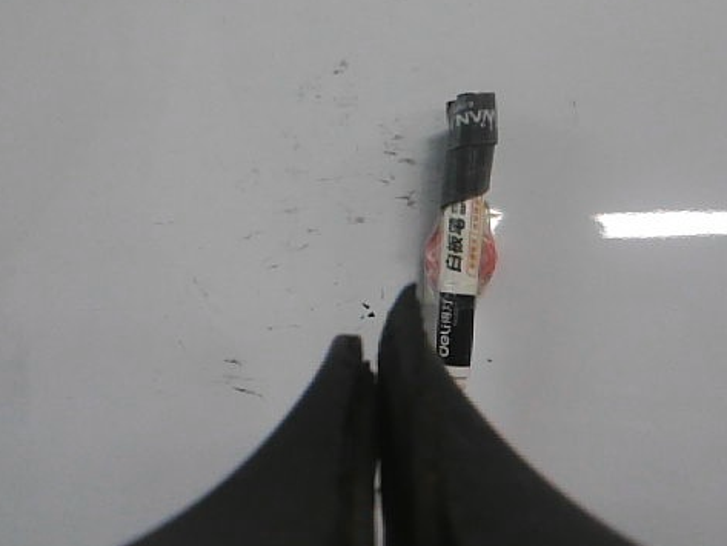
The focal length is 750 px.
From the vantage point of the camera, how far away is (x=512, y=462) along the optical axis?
8.3 cm

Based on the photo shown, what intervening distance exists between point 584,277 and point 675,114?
0.079m

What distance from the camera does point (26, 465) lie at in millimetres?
332

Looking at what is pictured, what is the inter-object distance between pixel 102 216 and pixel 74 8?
0.314 ft

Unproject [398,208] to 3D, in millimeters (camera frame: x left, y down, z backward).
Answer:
(-15, -28, -323)

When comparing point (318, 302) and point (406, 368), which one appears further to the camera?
point (318, 302)

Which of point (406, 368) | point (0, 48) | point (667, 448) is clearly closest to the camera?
point (406, 368)

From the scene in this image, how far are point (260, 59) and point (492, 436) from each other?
274 millimetres

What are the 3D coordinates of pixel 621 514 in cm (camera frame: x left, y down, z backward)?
(-10.4, 9.7, -31.1)

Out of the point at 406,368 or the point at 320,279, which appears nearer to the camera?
the point at 406,368

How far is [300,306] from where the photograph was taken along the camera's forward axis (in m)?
0.325

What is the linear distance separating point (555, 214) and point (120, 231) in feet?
0.619

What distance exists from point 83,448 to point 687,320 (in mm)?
259

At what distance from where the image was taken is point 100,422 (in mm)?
331

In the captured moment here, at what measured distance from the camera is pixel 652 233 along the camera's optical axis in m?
0.314

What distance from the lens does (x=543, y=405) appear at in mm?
316

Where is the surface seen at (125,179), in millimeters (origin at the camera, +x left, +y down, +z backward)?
(105, -41, -334)

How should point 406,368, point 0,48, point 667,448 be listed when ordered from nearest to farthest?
point 406,368
point 667,448
point 0,48

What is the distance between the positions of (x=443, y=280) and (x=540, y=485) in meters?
0.205

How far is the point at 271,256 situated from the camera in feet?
1.075

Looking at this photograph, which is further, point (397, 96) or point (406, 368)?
point (397, 96)

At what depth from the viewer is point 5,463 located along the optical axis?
33.3 centimetres

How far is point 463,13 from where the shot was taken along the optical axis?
1.060 feet
